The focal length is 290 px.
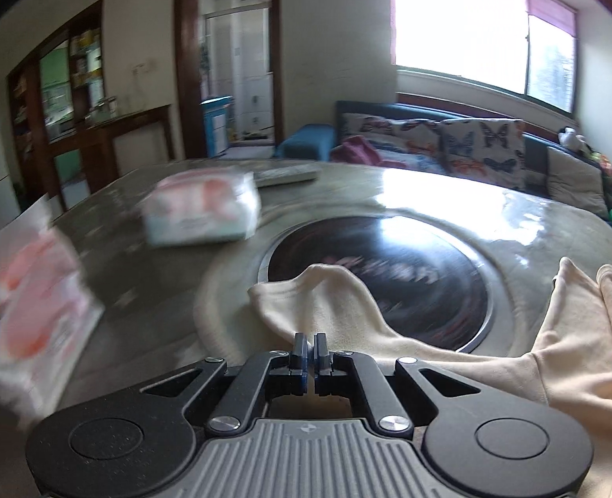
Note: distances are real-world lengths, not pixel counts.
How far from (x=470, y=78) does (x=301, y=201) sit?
8.512ft

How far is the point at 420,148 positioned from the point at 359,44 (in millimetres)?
790

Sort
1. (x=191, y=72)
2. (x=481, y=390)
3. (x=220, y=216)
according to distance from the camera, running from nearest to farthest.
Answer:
(x=481, y=390) → (x=220, y=216) → (x=191, y=72)

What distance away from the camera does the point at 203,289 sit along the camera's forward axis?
248 mm

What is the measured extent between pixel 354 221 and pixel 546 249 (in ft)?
0.956

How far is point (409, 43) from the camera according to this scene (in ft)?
6.345

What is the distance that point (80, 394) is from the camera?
0.477 ft

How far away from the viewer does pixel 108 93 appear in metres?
1.717

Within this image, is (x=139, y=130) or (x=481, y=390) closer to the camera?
(x=481, y=390)

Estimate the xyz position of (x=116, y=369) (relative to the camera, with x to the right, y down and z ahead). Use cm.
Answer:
(-14.3, 8.7, 16.9)

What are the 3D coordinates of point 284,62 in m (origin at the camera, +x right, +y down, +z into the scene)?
(-0.140, -1.222, 1.615)

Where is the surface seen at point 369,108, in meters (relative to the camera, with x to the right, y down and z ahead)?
(0.388, -0.877, 1.637)

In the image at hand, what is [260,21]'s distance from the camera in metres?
2.805

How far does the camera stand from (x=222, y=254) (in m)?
0.294

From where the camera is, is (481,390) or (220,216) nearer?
(481,390)

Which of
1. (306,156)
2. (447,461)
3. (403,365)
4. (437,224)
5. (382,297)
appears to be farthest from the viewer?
(306,156)

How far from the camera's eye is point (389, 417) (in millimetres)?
61

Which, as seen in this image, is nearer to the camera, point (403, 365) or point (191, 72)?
point (403, 365)

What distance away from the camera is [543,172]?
149.6 cm

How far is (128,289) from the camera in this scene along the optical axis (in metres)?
0.245

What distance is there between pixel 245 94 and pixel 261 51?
63.3 cm

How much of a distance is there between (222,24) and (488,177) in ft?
11.020

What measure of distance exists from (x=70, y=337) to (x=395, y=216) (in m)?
0.387
